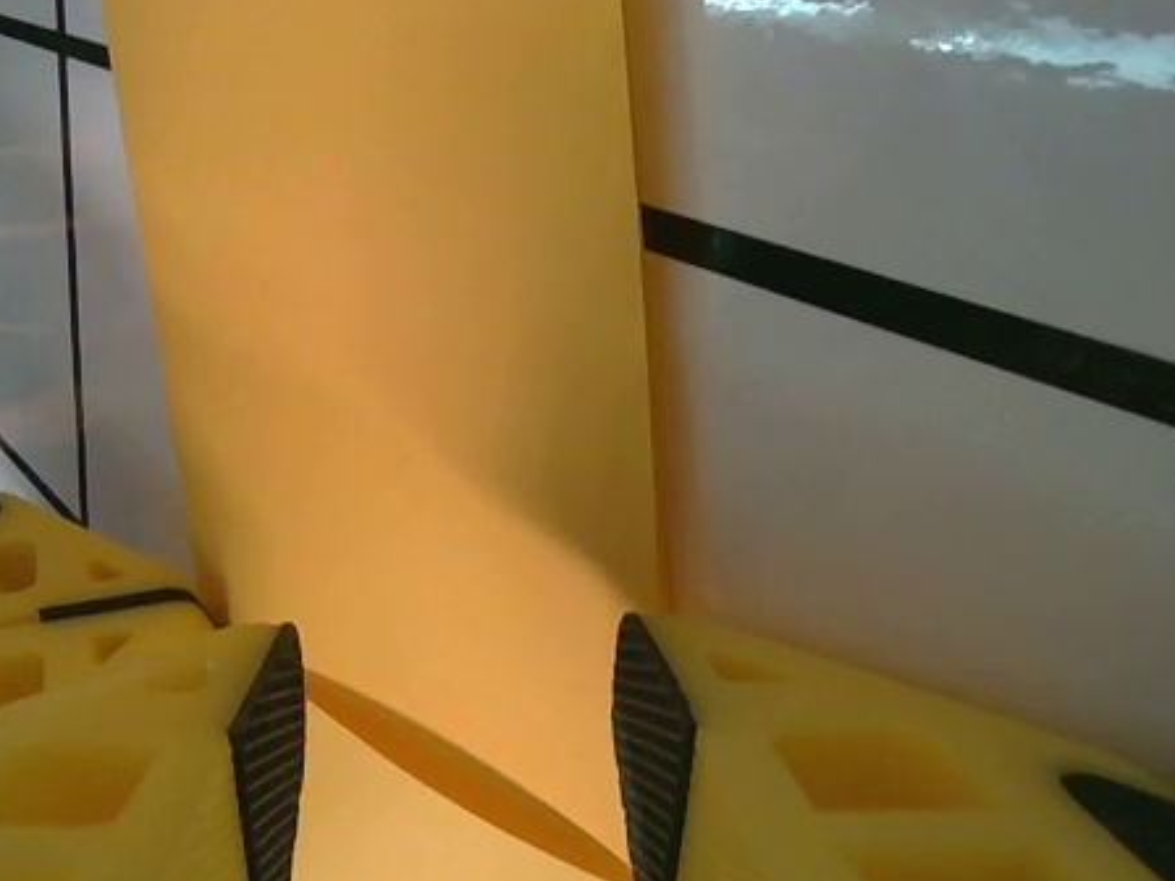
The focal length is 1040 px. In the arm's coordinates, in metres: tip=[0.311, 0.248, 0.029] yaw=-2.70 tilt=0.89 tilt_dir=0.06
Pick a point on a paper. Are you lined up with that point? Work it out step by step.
Paper: pixel (376, 95)
Where the gripper would land, going straight down: (588, 612)
Offset right in the image ≈ -0.029 m
Offset up in the image ≈ 0.051 m
Image right, in the arm's axes = (cos(yaw), sin(yaw)) = (cos(-2.70), sin(-2.70)) = (-0.904, -0.427)
Image up, in the arm's axes = (-sin(yaw), cos(yaw)) = (0.427, -0.904)
Move = offset right · image right + offset up · image up = -0.029 · (-0.904, -0.427) + 0.051 · (0.427, -0.904) = (0.048, -0.034) m
New position = tip + move = (0.311, 0.248) + (0.048, -0.034) = (0.359, 0.214) m
Length of the move = √(0.048² + (-0.034)²) = 0.059 m
Lined up (within 0.02 m)? 0.059 ≥ 0.02, so no
